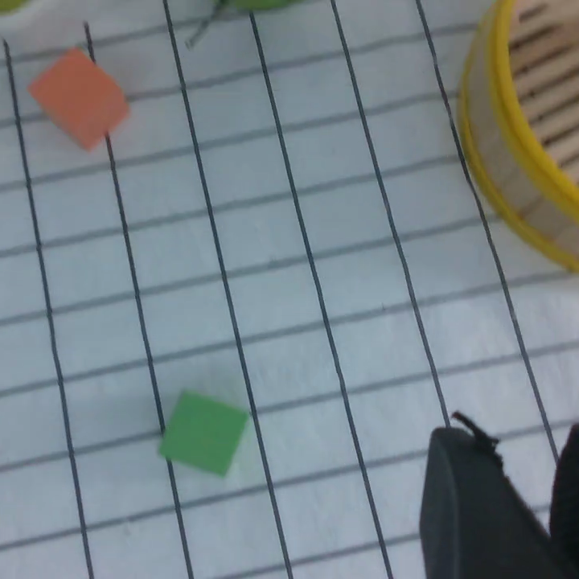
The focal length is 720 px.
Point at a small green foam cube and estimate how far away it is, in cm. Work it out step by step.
Pixel: (206, 425)
Opposite edges: (168, 421), (237, 446)
Size in pixels = √((237 − 168)² + (446 − 421)²) = 73 px
Actual size ≈ 3.4 cm
Depth = focal length × actual size / size in pixels = 720 × 3.4 / 73 = 33.5 cm
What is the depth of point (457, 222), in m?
0.40
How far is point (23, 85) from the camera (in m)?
0.42
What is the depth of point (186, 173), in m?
0.41
